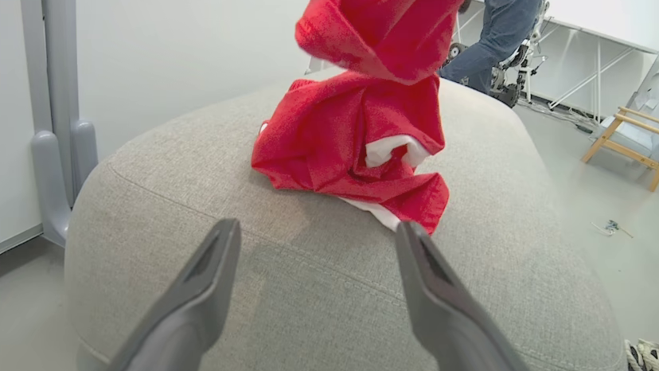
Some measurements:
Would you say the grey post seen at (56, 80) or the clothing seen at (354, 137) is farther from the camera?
Farther: the grey post
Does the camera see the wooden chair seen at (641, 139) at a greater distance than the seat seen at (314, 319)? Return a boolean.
True
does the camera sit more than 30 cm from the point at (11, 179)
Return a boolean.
True
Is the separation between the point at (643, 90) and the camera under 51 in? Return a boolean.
False
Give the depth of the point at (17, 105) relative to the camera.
Around 511 mm.
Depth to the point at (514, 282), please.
Close to 335 mm.
